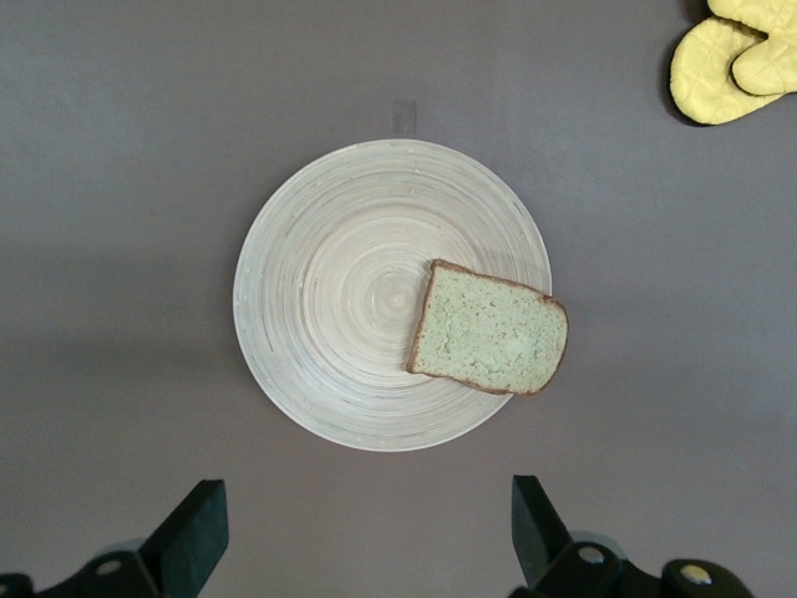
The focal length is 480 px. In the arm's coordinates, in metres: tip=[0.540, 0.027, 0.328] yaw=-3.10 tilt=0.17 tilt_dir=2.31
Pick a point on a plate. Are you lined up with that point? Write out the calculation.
Plate: pixel (341, 246)
Going straight down, the gripper lands at: (354, 296)
Gap right in the picture ≈ -0.009 m
Gap up in the picture ≈ 0.050 m
Picture right, in the arm's axes = (cos(yaw), sin(yaw)) = (cos(-3.10), sin(-3.10)) = (-0.999, -0.042)
Picture up, in the arm's axes = (-sin(yaw), cos(yaw)) = (0.042, -0.999)
Move = gap right · picture right + gap up · picture up = -0.009 · (-0.999, -0.042) + 0.050 · (0.042, -0.999) = (0.011, -0.050) m
Target = tip + move = (0.540, 0.027) + (0.011, -0.050) = (0.551, -0.023) m
Distance to move = √(0.011² + (-0.050)²) = 0.051 m
Lined up (within 0.02 m)? 0.051 ≥ 0.02, so no
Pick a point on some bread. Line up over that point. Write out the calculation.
Bread: pixel (491, 333)
Going straight down, the gripper lands at: (354, 296)
Gap right in the picture ≈ 0.131 m
Gap up in the picture ≈ -0.035 m
Picture right, in the arm's axes = (cos(yaw), sin(yaw)) = (cos(-3.10), sin(-3.10)) = (-0.999, -0.042)
Picture up, in the arm's axes = (-sin(yaw), cos(yaw)) = (0.042, -0.999)
Move = gap right · picture right + gap up · picture up = 0.131 · (-0.999, -0.042) + (-0.035) · (0.042, -0.999) = (-0.132, 0.029) m
Target = tip + move = (0.540, 0.027) + (-0.132, 0.029) = (0.408, 0.056) m
Distance to move = √((-0.132)² + 0.029²) = 0.135 m
Lined up before moving (within 0.02 m)? 0.135 ≥ 0.02, so no
